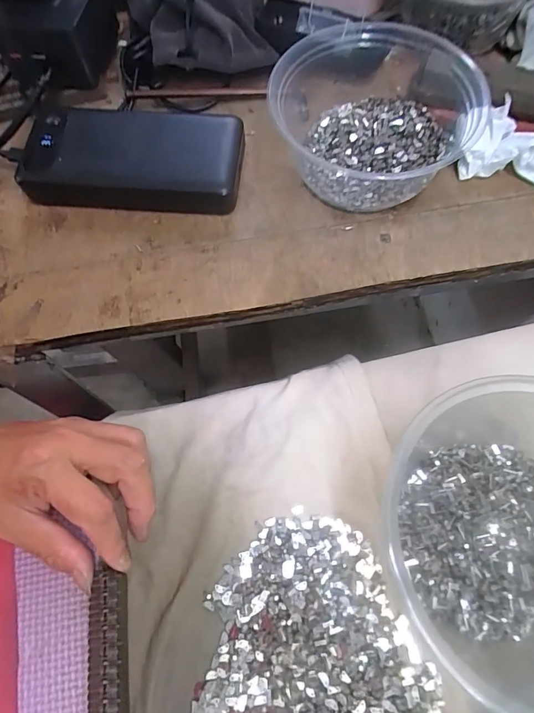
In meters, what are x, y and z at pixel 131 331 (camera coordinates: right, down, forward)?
(-0.090, -0.017, 0.292)

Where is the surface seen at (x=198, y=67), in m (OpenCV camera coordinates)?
(-0.055, -0.229, 0.347)

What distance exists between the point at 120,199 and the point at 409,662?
1.100 feet

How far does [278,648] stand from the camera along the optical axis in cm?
22.7

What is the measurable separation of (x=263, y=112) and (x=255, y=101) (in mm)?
16

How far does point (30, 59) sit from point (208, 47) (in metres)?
0.137

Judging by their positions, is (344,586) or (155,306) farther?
(155,306)

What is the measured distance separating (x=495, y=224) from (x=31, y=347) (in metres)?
0.323

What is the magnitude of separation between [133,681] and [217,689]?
0.147 feet

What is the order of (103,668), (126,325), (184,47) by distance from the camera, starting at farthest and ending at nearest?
(184,47) → (126,325) → (103,668)

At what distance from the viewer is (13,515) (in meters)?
0.236

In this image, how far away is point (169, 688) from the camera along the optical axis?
0.228 meters

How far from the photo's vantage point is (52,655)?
0.240 m

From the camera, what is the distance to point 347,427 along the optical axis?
28.1 centimetres

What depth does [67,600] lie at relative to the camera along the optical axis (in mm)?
249

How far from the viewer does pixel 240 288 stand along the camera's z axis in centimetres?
29.3

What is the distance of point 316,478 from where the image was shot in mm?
268

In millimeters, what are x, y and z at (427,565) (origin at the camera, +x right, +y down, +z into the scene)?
(89, 116, 244)

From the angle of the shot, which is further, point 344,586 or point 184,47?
point 184,47

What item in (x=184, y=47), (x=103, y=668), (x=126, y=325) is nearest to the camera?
(x=103, y=668)

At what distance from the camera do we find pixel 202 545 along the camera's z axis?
0.253 metres

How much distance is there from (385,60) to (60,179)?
0.280 meters

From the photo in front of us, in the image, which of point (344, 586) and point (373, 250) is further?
point (373, 250)
